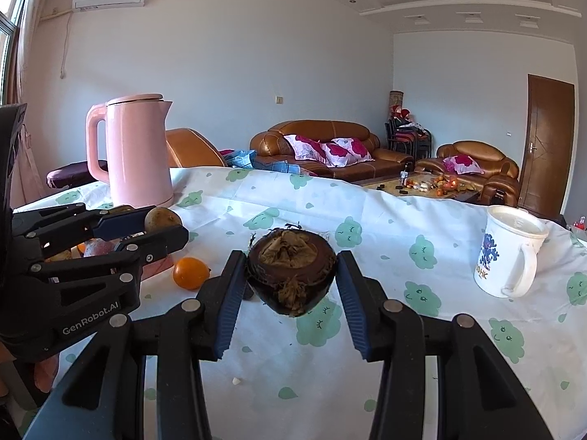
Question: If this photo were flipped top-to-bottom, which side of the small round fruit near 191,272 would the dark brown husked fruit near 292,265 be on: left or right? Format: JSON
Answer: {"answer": "right"}

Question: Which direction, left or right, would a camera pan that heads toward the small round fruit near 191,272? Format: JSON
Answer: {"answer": "left"}

